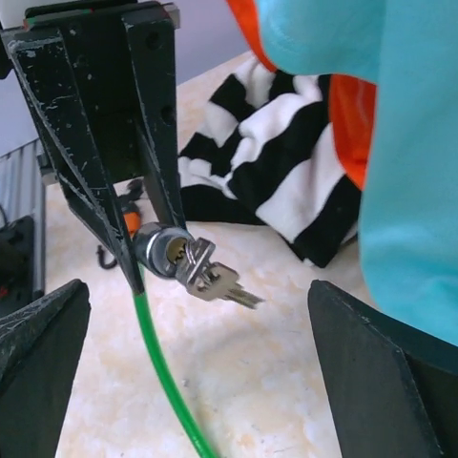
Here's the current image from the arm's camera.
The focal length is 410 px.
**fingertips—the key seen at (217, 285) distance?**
around 0.8 centimetres

